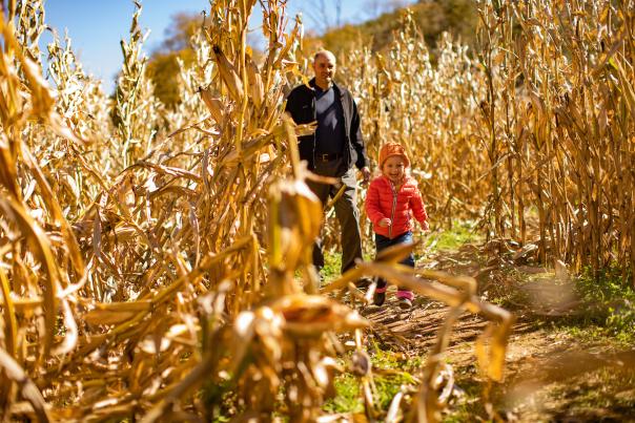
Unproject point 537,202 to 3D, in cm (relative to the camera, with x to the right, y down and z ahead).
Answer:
(118, -5, 335)

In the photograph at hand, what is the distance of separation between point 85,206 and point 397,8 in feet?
91.4

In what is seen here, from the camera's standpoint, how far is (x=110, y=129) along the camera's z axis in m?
9.97

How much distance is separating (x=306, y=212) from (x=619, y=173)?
2.06 metres

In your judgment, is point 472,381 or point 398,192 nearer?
point 472,381

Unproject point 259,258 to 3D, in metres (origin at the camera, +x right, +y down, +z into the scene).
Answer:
(-0.20, 0.16, 2.16)

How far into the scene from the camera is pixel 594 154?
3.01 metres

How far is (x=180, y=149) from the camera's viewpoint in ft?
21.5

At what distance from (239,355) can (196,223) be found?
109cm

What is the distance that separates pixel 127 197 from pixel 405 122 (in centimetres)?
382

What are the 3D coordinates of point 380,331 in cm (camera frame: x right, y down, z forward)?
(29, 55, 288)

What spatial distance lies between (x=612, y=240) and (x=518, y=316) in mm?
701

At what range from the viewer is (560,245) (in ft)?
10.8

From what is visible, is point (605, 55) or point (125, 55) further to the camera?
point (125, 55)

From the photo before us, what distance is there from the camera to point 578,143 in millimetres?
3117

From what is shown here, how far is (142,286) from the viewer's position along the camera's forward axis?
260 cm

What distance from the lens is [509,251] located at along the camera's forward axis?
3529 millimetres

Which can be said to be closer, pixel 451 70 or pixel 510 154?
pixel 510 154

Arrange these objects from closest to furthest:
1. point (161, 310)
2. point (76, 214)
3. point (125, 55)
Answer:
point (161, 310) < point (76, 214) < point (125, 55)

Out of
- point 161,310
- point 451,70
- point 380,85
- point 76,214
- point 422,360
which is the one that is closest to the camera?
point 161,310

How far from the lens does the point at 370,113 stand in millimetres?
5488

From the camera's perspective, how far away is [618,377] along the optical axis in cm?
212

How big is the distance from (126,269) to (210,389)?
1382 mm
